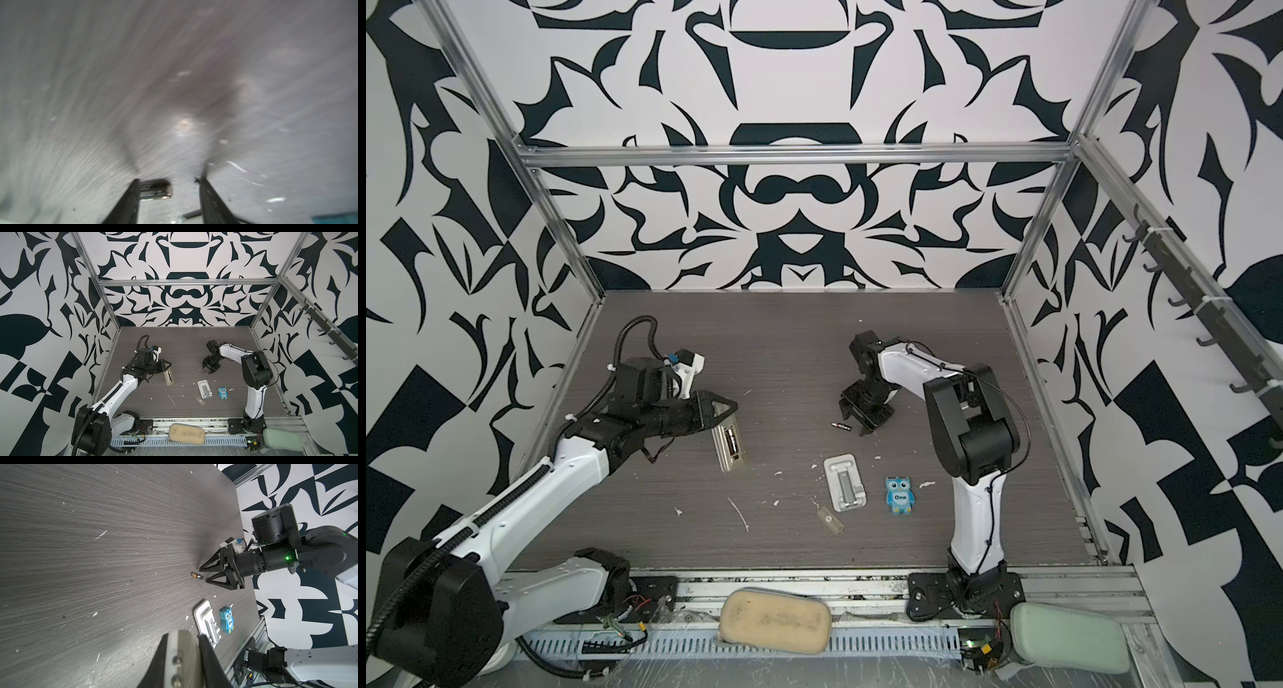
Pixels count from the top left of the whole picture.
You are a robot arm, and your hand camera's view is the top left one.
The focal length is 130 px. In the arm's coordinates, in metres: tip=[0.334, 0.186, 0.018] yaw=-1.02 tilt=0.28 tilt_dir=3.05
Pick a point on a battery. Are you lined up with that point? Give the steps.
Battery: pixel (155, 189)
Where the gripper would land: (170, 177)
Gap right in the image ~ -0.012 m
Gap up in the image ~ -0.018 m
Image right, in the arm's axes = (cos(yaw), sin(yaw)) = (cos(-1.02), sin(-1.02)) = (0.523, -0.852)
Image up, in the arm's axes = (-sin(yaw), cos(yaw)) = (0.852, 0.523)
Move = gap right * image right + gap up * image up = -0.012 * (0.523, -0.852) + (-0.018) * (0.852, 0.523) = (-0.022, 0.001) m
New position = tip + move = (0.334, 0.186) + (-0.022, 0.001) = (0.312, 0.187) m
Distance to move = sqrt((-0.022)**2 + 0.001**2) = 0.022 m
Lined up (within 0.02 m)? 0.022 >= 0.02, so no
